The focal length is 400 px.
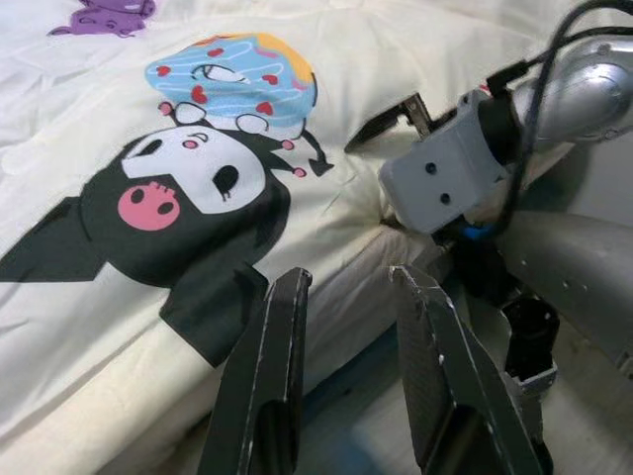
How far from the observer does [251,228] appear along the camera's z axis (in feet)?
0.901

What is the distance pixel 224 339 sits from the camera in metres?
0.237

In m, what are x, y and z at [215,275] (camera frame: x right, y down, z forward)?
(-0.066, 0.025, 0.255)

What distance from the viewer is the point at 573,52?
0.243 m

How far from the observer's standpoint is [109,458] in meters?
0.205

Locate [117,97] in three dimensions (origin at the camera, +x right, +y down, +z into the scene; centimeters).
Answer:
(-15.9, -10.8, 31.6)

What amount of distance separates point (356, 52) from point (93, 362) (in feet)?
1.064

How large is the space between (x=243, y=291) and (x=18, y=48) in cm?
30.9

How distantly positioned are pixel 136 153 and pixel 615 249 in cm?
36.0

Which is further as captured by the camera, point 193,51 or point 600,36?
point 193,51

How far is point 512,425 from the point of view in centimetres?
6.3

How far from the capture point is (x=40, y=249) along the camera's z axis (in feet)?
0.766

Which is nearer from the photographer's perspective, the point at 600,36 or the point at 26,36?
the point at 600,36

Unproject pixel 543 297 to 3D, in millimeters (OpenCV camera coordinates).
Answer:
(204, 56, 370)

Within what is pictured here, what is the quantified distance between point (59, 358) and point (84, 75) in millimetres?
244

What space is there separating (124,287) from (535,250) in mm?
332

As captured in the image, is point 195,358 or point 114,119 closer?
point 195,358

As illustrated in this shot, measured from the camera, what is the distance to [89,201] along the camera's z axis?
0.819 feet

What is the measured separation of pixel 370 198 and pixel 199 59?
0.188 meters

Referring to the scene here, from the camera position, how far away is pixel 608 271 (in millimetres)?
307

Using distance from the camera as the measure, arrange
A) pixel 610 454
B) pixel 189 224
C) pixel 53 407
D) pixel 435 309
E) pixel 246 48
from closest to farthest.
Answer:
pixel 435 309 → pixel 53 407 → pixel 189 224 → pixel 246 48 → pixel 610 454

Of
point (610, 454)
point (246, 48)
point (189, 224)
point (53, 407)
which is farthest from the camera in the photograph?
point (610, 454)

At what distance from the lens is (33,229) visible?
0.803 feet
